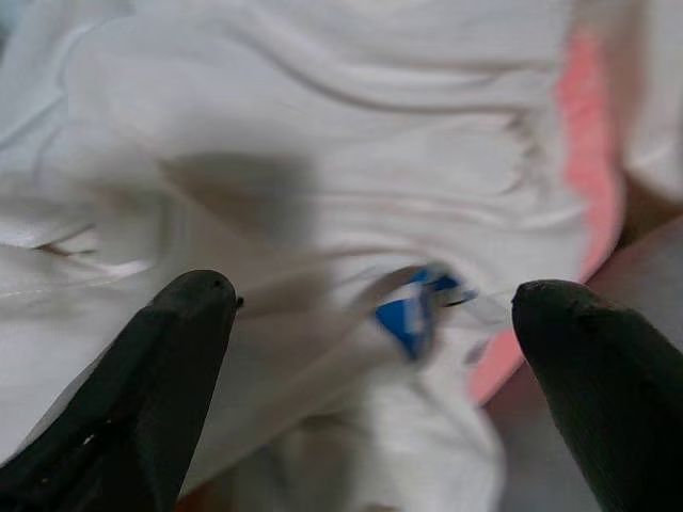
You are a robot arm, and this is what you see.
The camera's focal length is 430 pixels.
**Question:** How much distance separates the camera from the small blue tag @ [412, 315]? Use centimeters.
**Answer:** Around 18.2cm.

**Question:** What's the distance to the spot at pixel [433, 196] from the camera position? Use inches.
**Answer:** Around 7.2in.

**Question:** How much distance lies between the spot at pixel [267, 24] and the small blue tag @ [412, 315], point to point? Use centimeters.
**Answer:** Around 12.6cm.

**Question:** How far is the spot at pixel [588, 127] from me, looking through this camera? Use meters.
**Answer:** Around 0.198m.

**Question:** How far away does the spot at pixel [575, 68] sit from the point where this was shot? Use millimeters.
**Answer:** Around 182mm.

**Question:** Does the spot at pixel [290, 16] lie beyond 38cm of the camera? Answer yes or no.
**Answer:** No.

